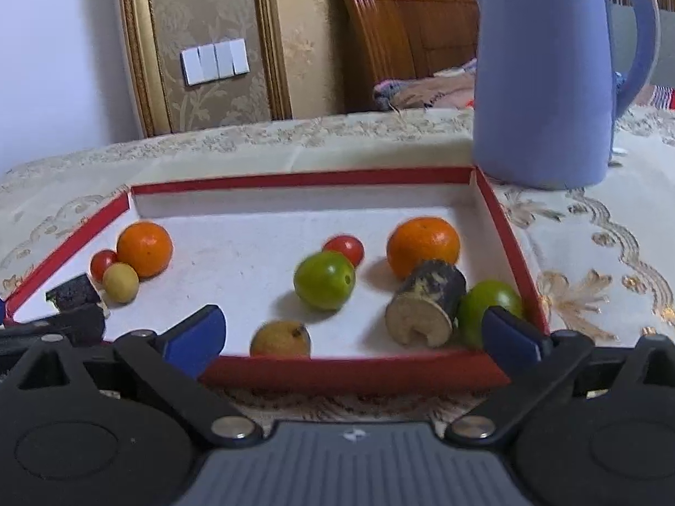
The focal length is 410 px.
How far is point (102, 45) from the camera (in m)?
0.833
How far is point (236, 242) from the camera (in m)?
0.312
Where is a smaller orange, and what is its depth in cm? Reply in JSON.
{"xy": [142, 244], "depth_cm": 26.6}
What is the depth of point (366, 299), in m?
0.238
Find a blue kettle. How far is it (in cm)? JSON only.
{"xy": [550, 102], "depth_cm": 32.6}
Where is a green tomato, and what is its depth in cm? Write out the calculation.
Pixel: (323, 276)
Edge pixels: (309, 305), (340, 253)
Apparent size = √((340 - 309)² + (305 - 253)²) = 61 px
Real size ≈ 3.4 cm
Distance = focal length × real size / apparent size = 410 × 3.4 / 61 = 22.9 cm
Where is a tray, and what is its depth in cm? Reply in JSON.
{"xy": [241, 234], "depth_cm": 32.3}
